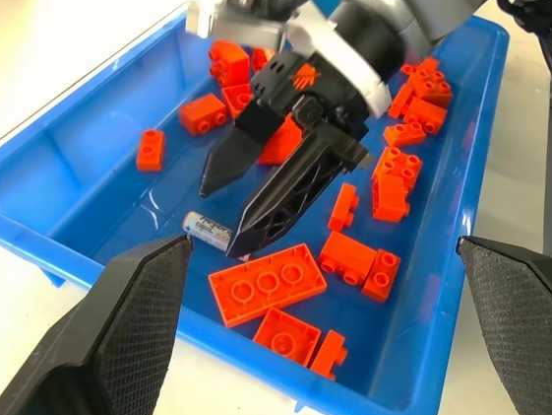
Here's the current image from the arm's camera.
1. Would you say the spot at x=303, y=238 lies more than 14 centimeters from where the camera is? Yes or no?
yes
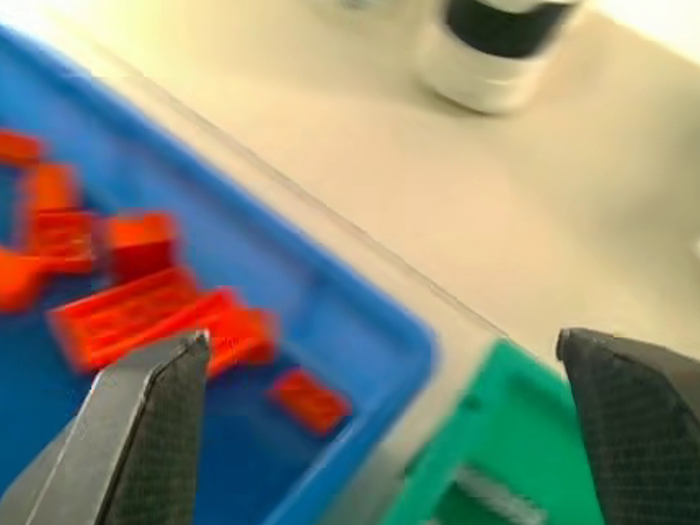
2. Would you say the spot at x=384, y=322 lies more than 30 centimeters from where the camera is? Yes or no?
no
